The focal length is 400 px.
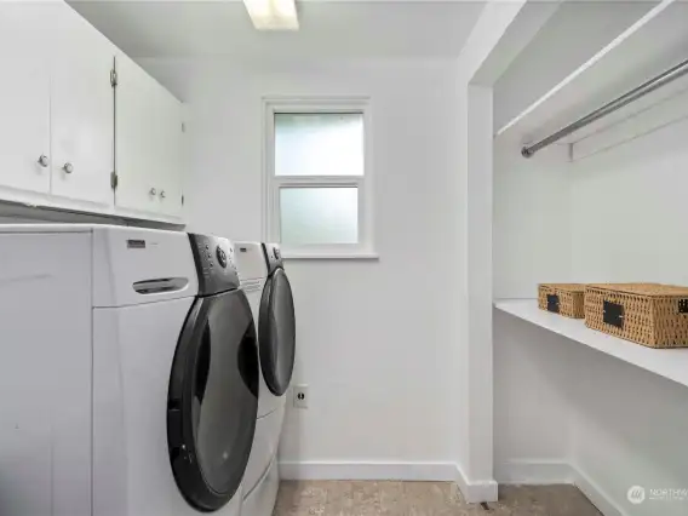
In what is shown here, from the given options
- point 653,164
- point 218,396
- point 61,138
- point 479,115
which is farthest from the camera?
point 479,115

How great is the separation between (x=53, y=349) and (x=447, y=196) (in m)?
2.02

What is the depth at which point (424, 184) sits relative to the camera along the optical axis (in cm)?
230

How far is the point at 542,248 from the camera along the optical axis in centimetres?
228

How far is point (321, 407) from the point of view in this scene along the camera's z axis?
230 cm

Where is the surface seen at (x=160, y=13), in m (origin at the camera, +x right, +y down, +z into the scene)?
(-0.85, -1.13, 1.80)

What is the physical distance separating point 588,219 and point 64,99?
2.43 m

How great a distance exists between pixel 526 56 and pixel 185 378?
239 cm

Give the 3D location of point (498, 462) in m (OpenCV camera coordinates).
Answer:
(0.87, 1.15, 2.27)

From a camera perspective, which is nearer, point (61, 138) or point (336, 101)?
point (61, 138)

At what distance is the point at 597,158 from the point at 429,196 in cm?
85

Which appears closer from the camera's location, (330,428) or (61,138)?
(61,138)

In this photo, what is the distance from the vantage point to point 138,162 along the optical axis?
1.80 m

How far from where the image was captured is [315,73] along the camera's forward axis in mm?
2300

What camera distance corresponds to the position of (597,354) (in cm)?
209

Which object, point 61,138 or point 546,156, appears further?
point 546,156

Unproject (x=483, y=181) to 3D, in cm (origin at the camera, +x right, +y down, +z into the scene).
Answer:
(73, -40, 209)

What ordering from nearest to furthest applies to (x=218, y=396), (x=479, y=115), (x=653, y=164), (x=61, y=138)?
1. (x=218, y=396)
2. (x=61, y=138)
3. (x=653, y=164)
4. (x=479, y=115)

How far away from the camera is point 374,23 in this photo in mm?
1925

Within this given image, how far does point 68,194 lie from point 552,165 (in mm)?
2347

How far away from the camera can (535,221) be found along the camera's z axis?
7.48 ft

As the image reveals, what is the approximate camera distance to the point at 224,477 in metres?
0.98

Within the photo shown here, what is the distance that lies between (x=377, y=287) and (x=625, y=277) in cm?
119
